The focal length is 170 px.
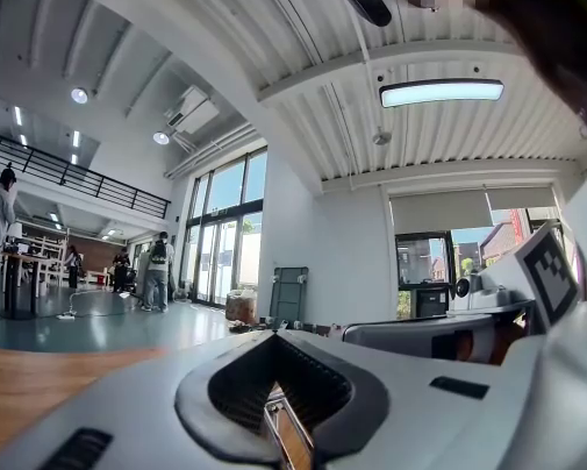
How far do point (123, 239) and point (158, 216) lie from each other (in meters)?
2.122

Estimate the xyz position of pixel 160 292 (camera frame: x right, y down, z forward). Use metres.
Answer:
(-2.650, 1.154, 2.838)

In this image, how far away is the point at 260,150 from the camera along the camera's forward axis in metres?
4.675

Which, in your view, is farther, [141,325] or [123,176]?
[123,176]

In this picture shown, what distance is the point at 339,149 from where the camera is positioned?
92.60 inches

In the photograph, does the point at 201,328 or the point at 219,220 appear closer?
the point at 201,328

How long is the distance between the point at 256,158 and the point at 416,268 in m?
4.557

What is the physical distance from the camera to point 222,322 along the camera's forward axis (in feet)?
9.455

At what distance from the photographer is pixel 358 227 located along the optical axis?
2798 mm

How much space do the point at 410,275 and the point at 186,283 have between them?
218.16 inches

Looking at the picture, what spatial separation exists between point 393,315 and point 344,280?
2.898 feet

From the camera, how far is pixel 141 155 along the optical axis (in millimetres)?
4525

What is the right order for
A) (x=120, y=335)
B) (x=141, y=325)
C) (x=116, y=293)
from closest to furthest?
1. (x=120, y=335)
2. (x=141, y=325)
3. (x=116, y=293)

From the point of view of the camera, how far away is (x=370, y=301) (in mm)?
2412

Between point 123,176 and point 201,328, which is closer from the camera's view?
point 201,328

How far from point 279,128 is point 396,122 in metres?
1.405

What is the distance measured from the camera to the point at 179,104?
356.8cm

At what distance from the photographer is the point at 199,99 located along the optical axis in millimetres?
3583

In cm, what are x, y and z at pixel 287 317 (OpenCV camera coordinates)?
(-7.8, 135.6, 272.3)

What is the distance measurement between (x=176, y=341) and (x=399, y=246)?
353.8 centimetres

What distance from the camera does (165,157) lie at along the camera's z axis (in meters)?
5.354

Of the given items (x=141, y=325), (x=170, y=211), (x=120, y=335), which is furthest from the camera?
(x=170, y=211)

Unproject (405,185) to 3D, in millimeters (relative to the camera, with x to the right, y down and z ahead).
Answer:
(1838, -816, 2639)
